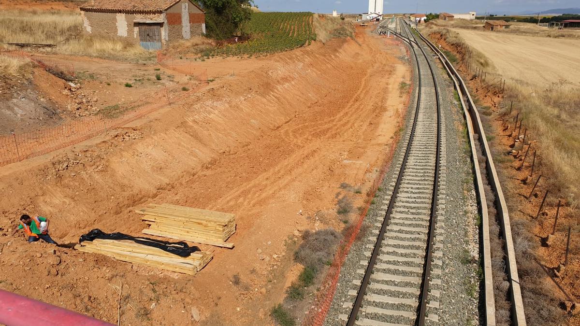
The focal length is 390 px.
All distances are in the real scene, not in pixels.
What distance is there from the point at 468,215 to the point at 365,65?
30.1 metres

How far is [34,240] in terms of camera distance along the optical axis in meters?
10.1

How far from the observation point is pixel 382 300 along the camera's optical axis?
9.42 m

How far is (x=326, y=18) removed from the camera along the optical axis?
6197cm

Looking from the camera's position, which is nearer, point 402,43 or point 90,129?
point 90,129

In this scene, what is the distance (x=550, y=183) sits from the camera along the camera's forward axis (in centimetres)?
1405

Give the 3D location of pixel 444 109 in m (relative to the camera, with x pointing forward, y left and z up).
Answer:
(24.50, -9.81, 3.37)

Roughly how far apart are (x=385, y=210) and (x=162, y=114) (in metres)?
11.2

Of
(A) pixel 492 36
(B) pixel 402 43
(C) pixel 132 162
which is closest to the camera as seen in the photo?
(C) pixel 132 162

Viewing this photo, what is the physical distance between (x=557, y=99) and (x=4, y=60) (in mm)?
33444

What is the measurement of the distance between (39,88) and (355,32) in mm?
51272

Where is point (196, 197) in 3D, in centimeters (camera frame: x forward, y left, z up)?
(1514, 366, -134)

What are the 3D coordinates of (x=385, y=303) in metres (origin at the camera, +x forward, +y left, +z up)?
(9.34, -2.30, -3.40)

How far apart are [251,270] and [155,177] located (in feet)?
21.5

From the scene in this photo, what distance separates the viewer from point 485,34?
244ft

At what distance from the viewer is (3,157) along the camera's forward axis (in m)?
13.7

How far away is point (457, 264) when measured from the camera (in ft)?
34.3

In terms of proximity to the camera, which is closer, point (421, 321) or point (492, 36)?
point (421, 321)

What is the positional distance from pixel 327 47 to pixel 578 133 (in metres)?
26.7

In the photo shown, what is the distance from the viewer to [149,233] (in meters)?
12.8

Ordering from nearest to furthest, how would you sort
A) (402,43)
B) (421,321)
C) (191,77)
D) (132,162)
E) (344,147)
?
(421,321) → (132,162) → (344,147) → (191,77) → (402,43)

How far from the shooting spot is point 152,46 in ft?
107

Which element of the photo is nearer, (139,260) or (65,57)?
(139,260)
